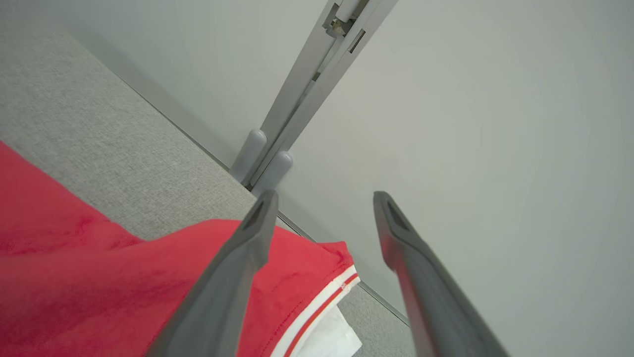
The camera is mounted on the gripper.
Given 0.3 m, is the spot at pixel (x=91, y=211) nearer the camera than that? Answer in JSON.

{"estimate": true}

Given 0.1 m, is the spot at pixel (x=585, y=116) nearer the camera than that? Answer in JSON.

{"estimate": false}

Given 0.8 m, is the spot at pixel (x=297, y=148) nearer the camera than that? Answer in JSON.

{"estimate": true}

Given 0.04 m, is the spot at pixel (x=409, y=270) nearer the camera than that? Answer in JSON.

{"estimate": false}

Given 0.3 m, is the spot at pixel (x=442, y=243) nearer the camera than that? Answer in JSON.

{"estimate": false}

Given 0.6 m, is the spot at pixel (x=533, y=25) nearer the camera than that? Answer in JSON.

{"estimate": true}

